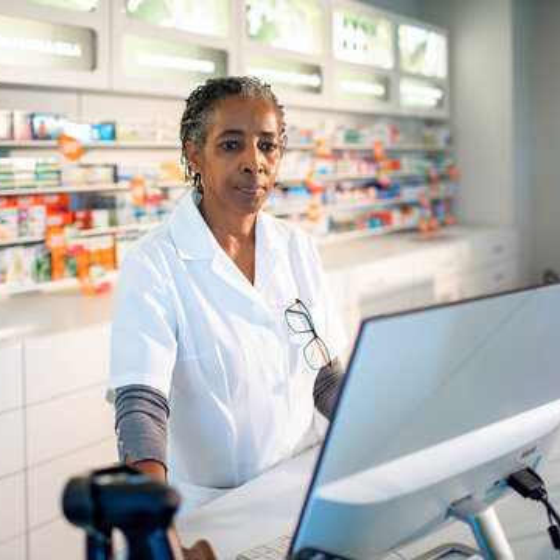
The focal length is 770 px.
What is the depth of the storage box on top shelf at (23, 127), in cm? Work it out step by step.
Opposite edges: (21, 110), (23, 140)
True size ~ 12.4 cm
Size in pixels = sqrt((23 - 21)**2 + (140 - 110)**2) = 30 px
Distance = focal length * true size / size in pixels = 770 * 12.4 / 30 = 318.3 cm
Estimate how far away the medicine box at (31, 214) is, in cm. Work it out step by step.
Opposite edges: (31, 195), (31, 236)
True size ~ 17.4 cm
Size in pixels = 236 - 195 = 41 px
Distance = focal length * true size / size in pixels = 770 * 17.4 / 41 = 326.8 cm
